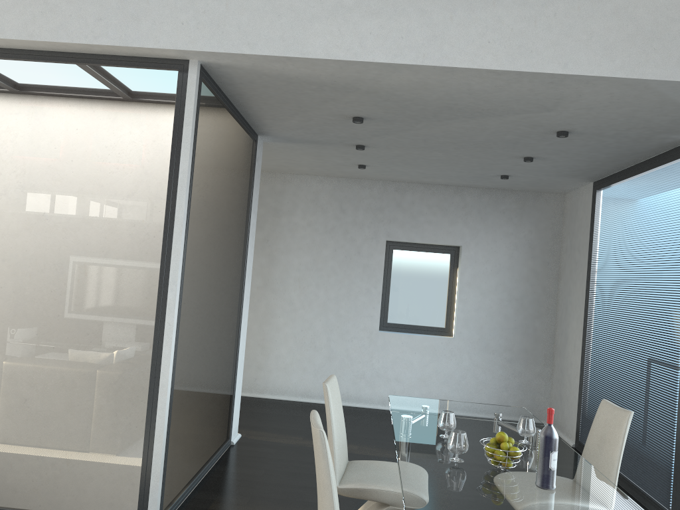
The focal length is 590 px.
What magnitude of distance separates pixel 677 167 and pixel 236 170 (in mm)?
3308

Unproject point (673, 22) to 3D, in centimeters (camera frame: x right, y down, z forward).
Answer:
(175, -122, 309)

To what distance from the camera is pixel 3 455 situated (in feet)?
11.0

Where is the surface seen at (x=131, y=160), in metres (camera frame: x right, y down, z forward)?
(-1.20, -0.54, 3.38)

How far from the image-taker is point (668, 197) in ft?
14.6

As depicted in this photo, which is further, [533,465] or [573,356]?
[573,356]

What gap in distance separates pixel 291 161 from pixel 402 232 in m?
1.64

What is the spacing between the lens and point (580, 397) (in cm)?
590

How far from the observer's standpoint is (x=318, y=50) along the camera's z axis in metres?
3.19

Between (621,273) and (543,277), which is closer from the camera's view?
(621,273)

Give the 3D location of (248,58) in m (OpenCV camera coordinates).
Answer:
(-0.51, -1.09, 3.27)

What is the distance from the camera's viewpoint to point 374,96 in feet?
12.4

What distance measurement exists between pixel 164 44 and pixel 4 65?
1019mm

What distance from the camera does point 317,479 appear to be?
2.31 m

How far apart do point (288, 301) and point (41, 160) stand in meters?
3.98

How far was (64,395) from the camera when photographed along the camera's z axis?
335 centimetres

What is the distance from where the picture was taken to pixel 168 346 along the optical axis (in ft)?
10.9

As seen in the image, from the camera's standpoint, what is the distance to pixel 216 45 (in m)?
3.22

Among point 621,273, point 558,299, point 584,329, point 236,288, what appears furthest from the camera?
point 558,299

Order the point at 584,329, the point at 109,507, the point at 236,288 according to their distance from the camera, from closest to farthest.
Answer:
the point at 109,507 → the point at 236,288 → the point at 584,329

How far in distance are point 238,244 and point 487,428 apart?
243 centimetres

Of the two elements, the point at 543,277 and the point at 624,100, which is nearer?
the point at 624,100

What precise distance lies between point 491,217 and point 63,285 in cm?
497
